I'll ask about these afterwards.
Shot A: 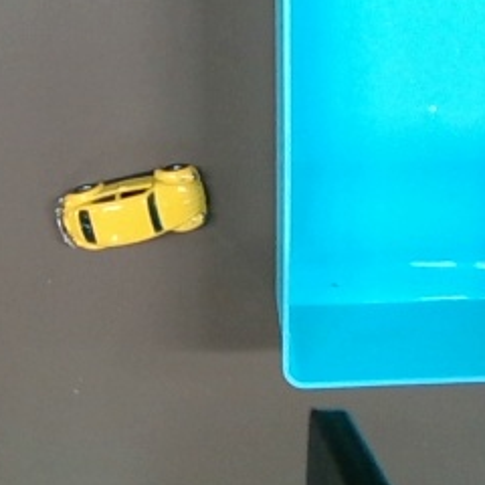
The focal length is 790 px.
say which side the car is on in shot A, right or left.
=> Left
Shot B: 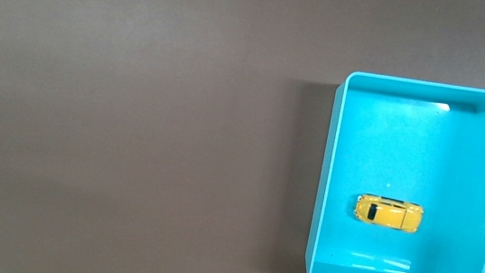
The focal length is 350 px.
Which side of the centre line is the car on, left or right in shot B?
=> Right
